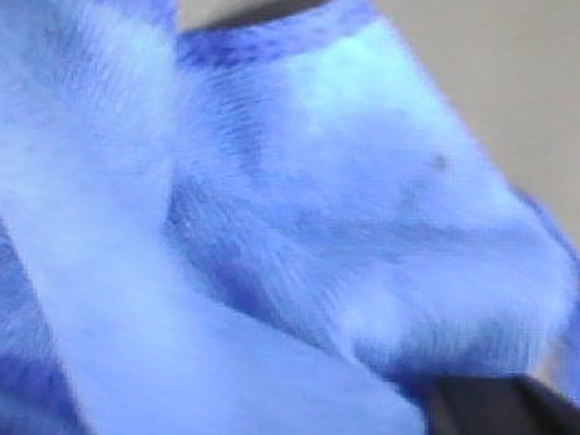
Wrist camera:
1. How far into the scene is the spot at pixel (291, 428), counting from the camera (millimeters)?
112 mm
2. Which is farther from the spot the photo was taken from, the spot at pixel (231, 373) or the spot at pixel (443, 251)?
the spot at pixel (443, 251)
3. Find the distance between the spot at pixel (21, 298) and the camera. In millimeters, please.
137 mm
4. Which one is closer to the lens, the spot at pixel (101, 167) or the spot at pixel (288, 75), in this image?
the spot at pixel (101, 167)
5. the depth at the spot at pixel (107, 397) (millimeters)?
116 mm
